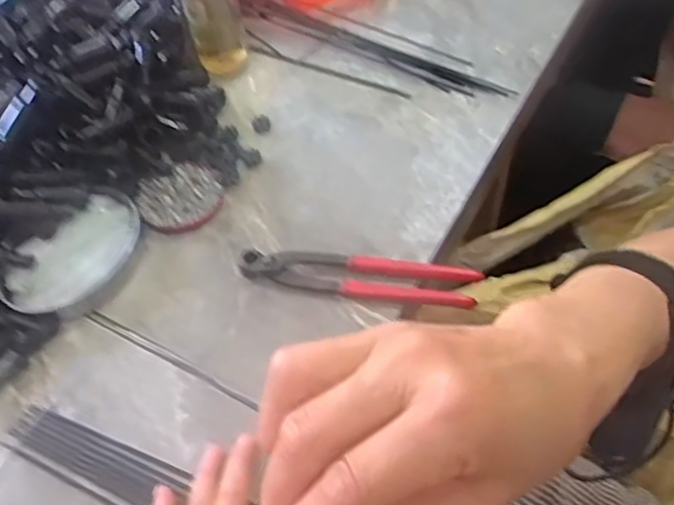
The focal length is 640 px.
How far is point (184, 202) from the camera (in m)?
0.597
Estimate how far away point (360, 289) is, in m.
0.533
